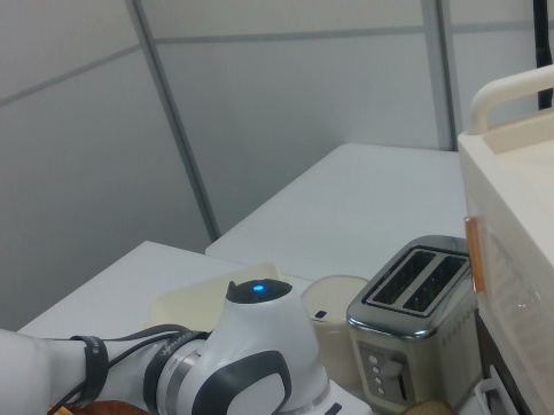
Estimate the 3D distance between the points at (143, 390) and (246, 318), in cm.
13.3
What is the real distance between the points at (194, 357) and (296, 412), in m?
0.13
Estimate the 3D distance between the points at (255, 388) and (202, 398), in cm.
5.1
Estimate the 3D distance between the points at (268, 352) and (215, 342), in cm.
5.4
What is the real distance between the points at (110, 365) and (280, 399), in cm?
17.3
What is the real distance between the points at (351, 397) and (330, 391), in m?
0.02
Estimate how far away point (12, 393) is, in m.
0.51
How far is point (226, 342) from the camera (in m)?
0.68
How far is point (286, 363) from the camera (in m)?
0.71
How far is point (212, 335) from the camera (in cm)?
68.9
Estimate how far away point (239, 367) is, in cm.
66.7
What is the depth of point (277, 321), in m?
0.69
